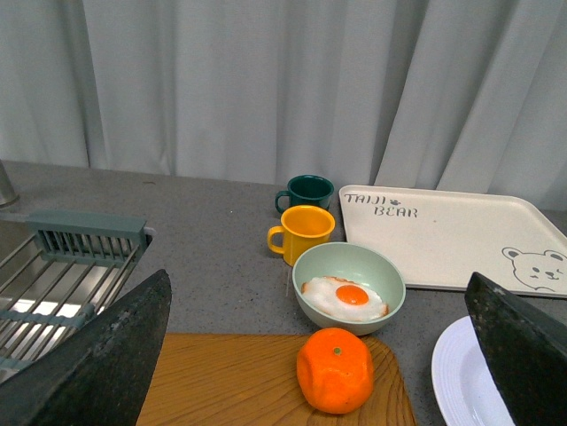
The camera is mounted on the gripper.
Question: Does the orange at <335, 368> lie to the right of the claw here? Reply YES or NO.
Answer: YES

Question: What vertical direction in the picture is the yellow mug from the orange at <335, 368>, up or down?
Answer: up

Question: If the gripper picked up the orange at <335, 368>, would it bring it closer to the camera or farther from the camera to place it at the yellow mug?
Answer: farther

